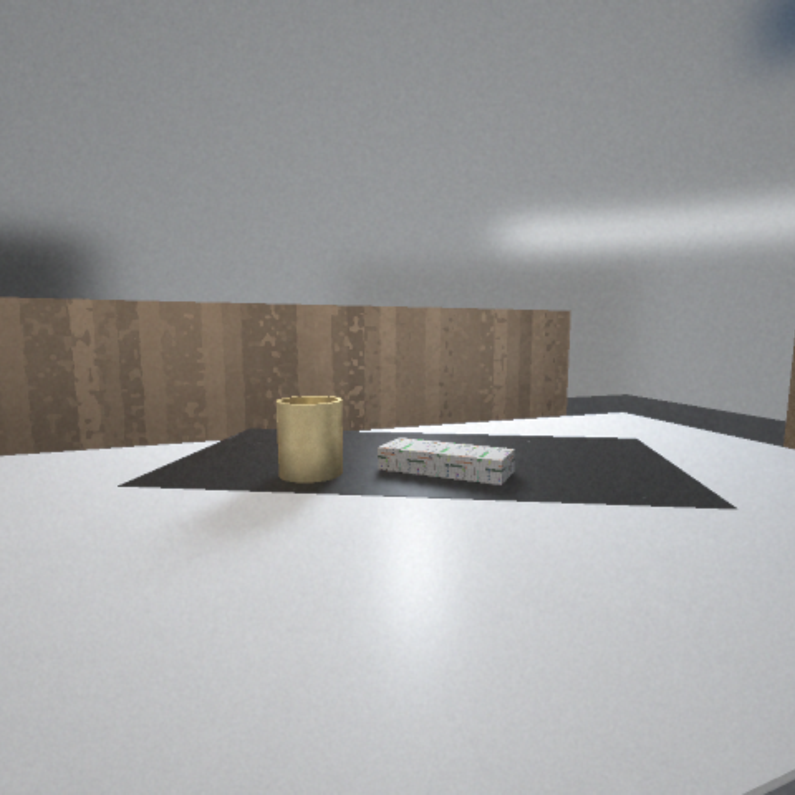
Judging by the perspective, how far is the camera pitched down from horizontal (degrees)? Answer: 8
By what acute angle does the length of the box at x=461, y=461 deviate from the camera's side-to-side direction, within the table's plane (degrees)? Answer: 27
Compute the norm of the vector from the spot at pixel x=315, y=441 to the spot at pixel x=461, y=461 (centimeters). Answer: 17.4
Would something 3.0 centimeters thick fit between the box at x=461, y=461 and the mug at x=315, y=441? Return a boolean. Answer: true
